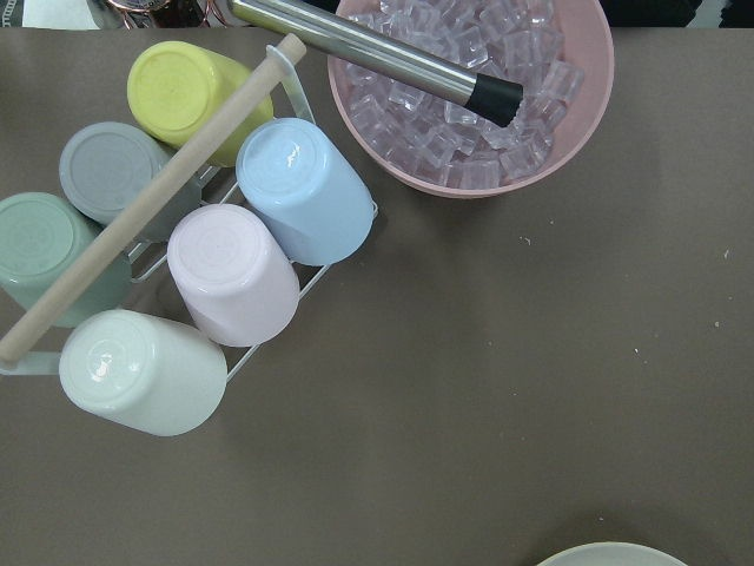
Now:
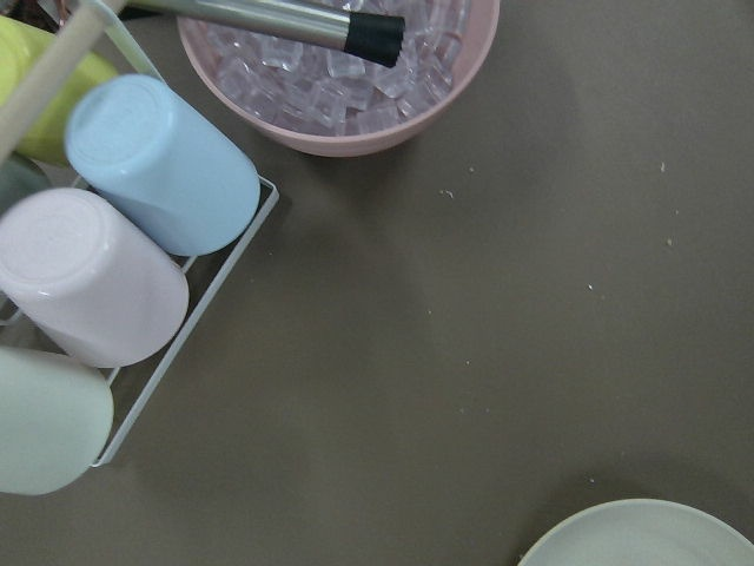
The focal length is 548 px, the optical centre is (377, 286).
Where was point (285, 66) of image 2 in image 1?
[408, 106]
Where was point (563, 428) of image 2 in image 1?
[586, 467]
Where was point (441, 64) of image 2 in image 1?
[545, 125]
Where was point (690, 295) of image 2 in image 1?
[726, 373]
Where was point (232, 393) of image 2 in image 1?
[308, 377]
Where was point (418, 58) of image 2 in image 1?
[526, 116]
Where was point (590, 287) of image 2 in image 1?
[637, 350]
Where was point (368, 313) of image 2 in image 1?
[435, 332]
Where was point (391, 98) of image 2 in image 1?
[494, 149]
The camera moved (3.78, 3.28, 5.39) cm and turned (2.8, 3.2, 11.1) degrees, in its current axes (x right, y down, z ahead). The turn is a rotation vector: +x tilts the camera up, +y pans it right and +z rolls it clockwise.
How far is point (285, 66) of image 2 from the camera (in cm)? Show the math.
Match in image 1: (408, 106)
Lens distortion: small
Without the rotation = (408, 106) rotated by (-2.8, -3.2, -11.1) degrees = (345, 135)
Parallax in y = 135 − 66 = 69 px
Pixels from centre = 135 − 286 = -151 px
Depth = (focal length × move down − pixels from centre × move ahead) / parallax = (548 × 3.28 − (-151) × 5.39) / 69 = (1797.44 − (-813.89)) / 69 = 2611.33 / 69 = 37.8 cm
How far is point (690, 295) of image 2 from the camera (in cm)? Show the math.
Match in image 1: (726, 373)
Lens distortion: small
Without the rotation = (726, 373) rotated by (-2.8, -3.2, -11.1) degrees = (699, 333)
Parallax in y = 333 − 295 = 38 px
Pixels from centre = 333 − 286 = 47 px
Depth = (focal length × move down − pixels from centre × move ahead) / parallax = (548 × 3.28 − 47 × 5.39) / 38 = (1797.44 − 253.33) / 38 = 1544.11 / 38 = 40.6 cm
